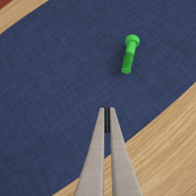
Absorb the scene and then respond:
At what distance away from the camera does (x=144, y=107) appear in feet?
0.786

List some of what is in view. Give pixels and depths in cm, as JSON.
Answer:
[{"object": "bolt", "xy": [130, 53], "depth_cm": 26.2}]

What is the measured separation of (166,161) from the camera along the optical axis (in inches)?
8.15

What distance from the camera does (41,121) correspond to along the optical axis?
0.267 m

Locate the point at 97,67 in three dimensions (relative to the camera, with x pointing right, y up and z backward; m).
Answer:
(-0.001, 0.040, -0.282)

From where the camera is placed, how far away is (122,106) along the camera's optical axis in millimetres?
248

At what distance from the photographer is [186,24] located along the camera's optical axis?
0.907ft

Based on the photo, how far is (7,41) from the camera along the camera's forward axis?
0.361 metres

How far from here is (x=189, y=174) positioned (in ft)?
0.638

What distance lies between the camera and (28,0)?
1.346 ft
